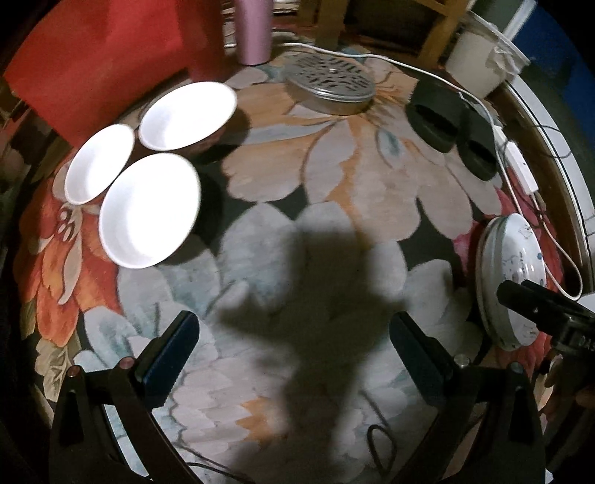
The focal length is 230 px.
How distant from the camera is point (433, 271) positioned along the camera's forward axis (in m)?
0.233

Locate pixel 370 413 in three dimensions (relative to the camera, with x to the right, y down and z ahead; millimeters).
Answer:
(77, 171, 184)

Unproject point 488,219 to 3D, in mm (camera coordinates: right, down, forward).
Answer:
(305, -45, 270)

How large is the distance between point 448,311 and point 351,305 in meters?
0.129

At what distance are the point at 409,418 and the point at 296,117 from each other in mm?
396

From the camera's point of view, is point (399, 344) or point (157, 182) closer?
point (399, 344)

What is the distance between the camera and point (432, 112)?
10.68 inches

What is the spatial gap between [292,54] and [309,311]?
0.440 metres

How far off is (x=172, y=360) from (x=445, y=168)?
0.384 m

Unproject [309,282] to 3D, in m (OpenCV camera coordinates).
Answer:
(0.012, 0.032, 0.214)

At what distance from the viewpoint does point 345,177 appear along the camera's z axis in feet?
0.820

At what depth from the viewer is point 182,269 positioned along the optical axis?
202mm

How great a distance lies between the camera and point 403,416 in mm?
184

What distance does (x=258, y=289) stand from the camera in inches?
8.16

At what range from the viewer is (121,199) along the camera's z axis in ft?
0.574

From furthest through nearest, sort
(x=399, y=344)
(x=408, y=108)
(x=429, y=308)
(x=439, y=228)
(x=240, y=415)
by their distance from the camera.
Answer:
(x=408, y=108)
(x=439, y=228)
(x=429, y=308)
(x=240, y=415)
(x=399, y=344)

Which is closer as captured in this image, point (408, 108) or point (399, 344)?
point (399, 344)

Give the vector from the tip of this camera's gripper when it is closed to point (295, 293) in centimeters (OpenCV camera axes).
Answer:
(-0.1, 0.7, 8.0)

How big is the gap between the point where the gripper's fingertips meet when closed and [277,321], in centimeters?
8.0

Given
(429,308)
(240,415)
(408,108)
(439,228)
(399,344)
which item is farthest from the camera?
(408,108)

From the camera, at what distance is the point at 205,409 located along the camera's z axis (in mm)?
168

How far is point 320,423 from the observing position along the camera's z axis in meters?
0.177

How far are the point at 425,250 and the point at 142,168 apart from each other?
0.320 metres

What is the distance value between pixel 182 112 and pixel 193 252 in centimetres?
17.7

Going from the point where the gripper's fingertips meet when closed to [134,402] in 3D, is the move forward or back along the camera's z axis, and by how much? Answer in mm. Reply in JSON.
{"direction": "back", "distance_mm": 85}

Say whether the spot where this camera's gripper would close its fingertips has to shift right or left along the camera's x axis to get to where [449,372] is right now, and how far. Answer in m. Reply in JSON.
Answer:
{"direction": "right", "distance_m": 0.054}
